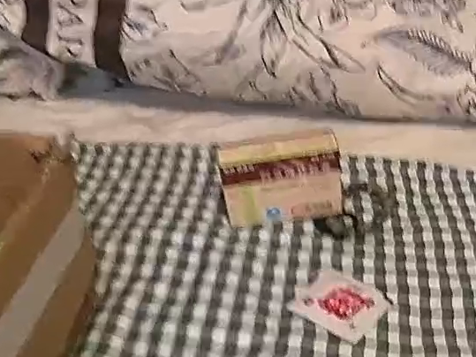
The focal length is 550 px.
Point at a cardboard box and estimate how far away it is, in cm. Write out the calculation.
Pixel: (272, 178)
Edge pixels: (223, 186), (340, 171)
Span in the image = √((340 - 223)² + (186 - 171)²) = 118 px
Physical span ≈ 10.2 cm
Depth = focal length × physical span / span in the image = 550 × 10.2 / 118 = 47.5 cm
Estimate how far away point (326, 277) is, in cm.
43.4
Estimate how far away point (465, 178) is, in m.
0.510
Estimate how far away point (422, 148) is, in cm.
56.2
